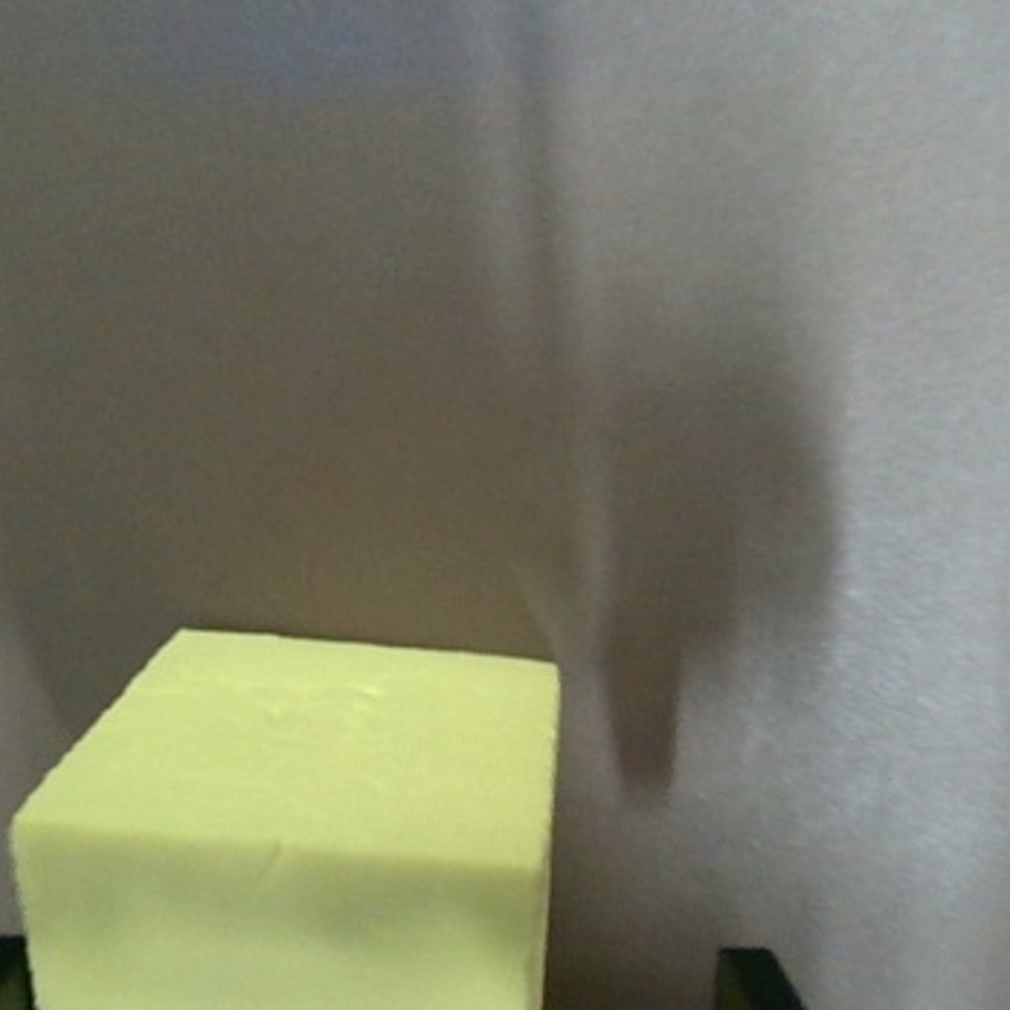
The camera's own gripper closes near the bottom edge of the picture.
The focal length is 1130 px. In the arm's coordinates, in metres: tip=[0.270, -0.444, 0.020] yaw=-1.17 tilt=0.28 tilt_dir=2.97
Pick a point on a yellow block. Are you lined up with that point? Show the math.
Yellow block: pixel (282, 869)
Going straight down, the gripper lands at: (385, 1003)
Gap right in the image ~ -0.004 m
Gap up in the image ~ 0.042 m
Image right, in the arm's axes = (cos(yaw), sin(yaw)) = (cos(-1.17), sin(-1.17)) = (0.390, -0.921)
Image up, in the arm's axes = (-sin(yaw), cos(yaw)) = (0.921, 0.390)
Move = gap right * image right + gap up * image up = -0.004 * (0.390, -0.921) + 0.042 * (0.921, 0.390) = (0.037, 0.020) m
Goal = tip + move = (0.270, -0.444) + (0.037, 0.020) = (0.307, -0.424) m
Length of the move = sqrt(0.037**2 + 0.020**2) = 0.042 m
Lined up (within 0.02 m)? 0.042 >= 0.02, so no
